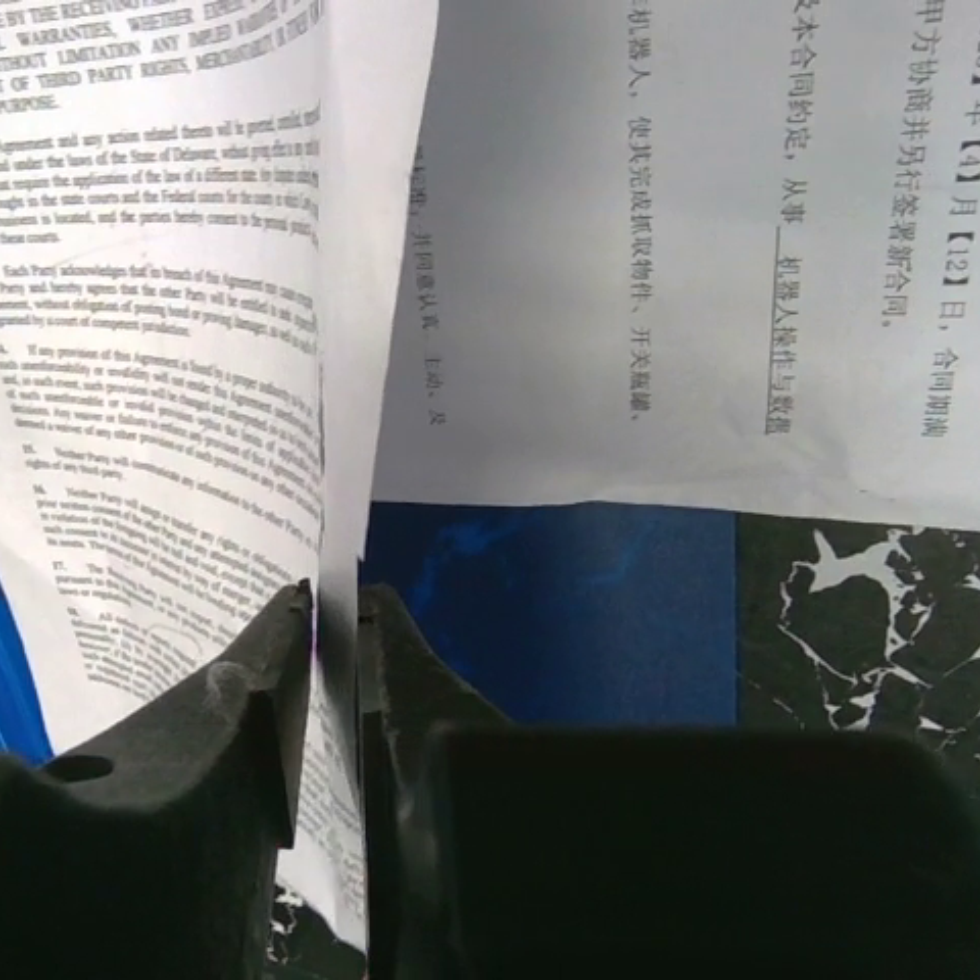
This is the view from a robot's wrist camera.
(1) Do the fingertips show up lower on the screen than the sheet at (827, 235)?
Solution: yes
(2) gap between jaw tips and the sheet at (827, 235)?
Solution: 10.9 centimeters
